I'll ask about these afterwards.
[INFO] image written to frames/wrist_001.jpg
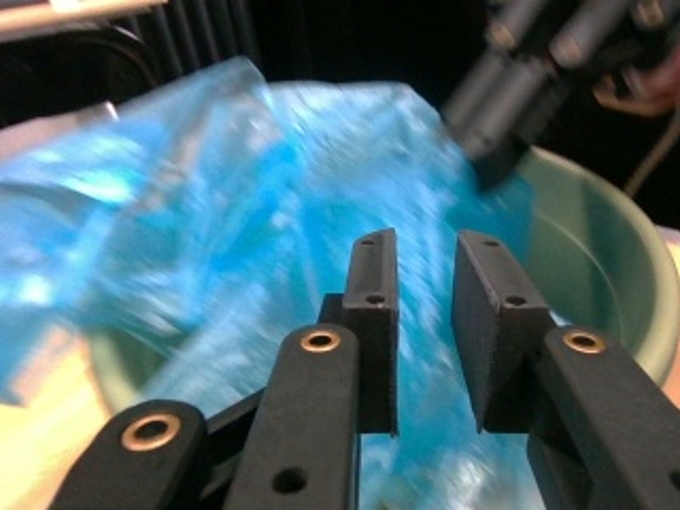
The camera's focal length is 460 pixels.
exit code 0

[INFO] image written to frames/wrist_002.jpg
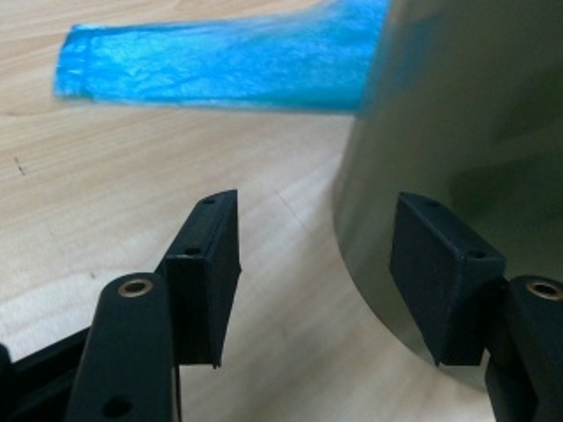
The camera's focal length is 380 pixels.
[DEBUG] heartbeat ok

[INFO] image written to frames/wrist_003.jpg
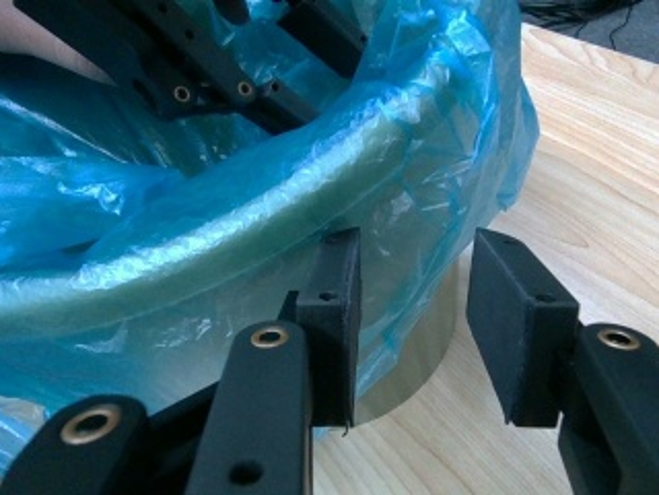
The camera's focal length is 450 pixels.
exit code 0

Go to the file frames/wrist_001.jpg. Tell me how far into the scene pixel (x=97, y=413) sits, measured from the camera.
38.1 cm
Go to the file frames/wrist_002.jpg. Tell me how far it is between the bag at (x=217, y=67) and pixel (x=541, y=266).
20.0 cm
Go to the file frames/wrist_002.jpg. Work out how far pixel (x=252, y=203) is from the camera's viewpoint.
18.8 cm
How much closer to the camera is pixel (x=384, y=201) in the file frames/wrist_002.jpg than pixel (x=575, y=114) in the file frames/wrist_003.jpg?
21.2 cm
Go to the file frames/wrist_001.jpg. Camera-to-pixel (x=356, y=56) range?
135.0 cm
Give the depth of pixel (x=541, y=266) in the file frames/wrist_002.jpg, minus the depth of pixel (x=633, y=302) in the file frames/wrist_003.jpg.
-15.0 cm
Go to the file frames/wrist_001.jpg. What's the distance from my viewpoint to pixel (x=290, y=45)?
142.3 cm
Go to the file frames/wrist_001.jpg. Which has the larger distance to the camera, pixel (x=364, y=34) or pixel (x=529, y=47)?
Pixel (x=364, y=34)
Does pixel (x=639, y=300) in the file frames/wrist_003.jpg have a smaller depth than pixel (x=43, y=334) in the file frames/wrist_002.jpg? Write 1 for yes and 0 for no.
0
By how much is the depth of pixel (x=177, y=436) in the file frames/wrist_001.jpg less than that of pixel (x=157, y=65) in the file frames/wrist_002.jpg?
17.0 cm
